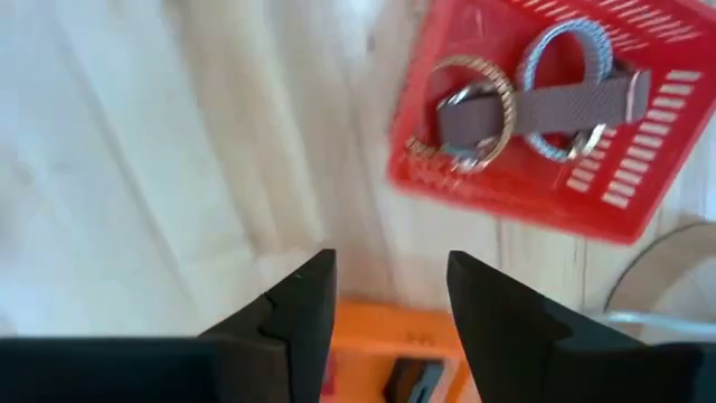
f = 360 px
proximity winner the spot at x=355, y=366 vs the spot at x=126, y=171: spot at x=126, y=171
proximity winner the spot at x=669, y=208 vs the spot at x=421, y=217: spot at x=421, y=217
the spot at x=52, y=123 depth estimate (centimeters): 17
